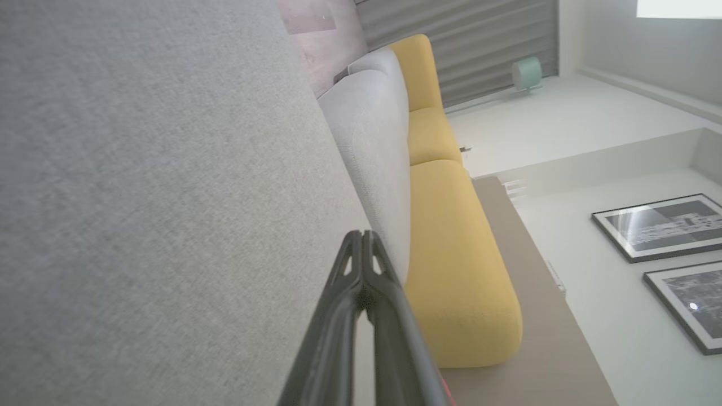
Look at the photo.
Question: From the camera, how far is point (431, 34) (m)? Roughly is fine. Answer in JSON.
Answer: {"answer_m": 3.2}

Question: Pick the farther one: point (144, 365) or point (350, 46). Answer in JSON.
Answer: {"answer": "point (350, 46)"}

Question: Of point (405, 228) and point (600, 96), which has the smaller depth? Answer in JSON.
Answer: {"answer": "point (405, 228)"}

